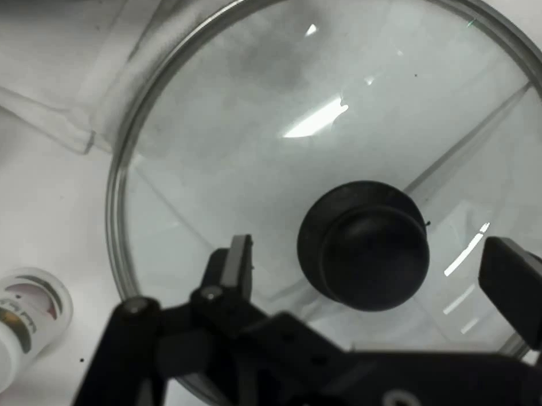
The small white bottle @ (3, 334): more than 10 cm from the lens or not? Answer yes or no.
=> yes
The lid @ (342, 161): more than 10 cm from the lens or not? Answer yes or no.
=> yes
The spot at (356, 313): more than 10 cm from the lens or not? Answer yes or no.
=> yes
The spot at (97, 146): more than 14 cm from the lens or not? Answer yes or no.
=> yes
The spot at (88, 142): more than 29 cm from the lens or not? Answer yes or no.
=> no
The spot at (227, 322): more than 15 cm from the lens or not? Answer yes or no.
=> no
